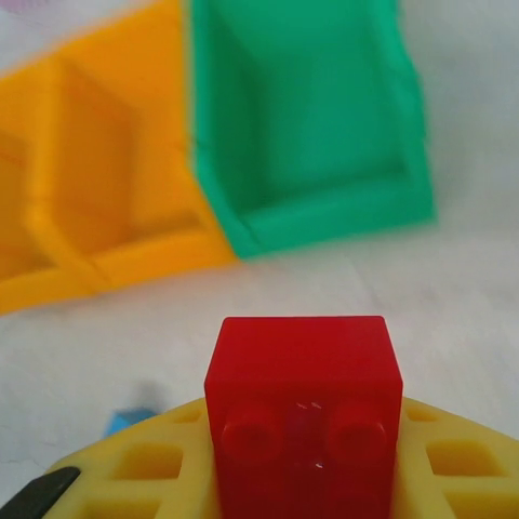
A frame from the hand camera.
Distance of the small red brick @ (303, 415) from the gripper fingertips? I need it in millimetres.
28
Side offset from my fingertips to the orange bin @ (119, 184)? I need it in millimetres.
145 to the left
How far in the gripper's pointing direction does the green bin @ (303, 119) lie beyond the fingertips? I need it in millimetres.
251
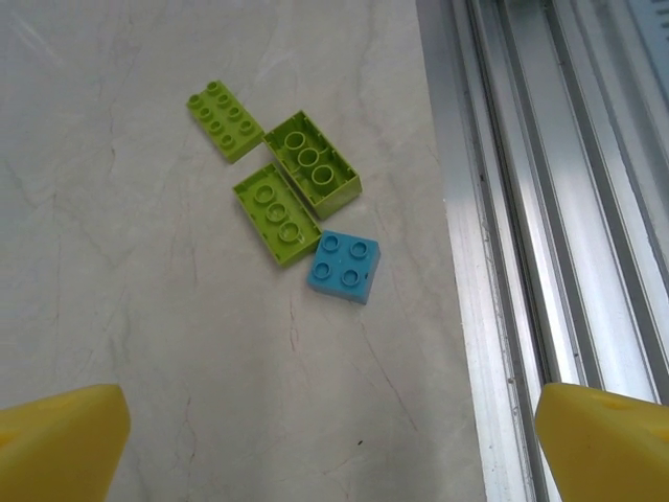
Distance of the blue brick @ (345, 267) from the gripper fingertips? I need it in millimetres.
130
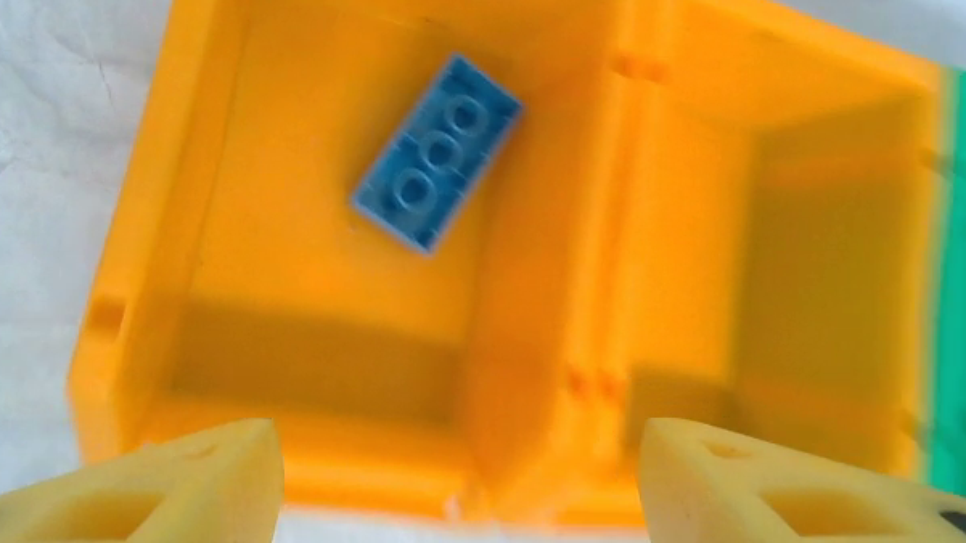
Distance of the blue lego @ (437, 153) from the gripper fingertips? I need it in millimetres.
135
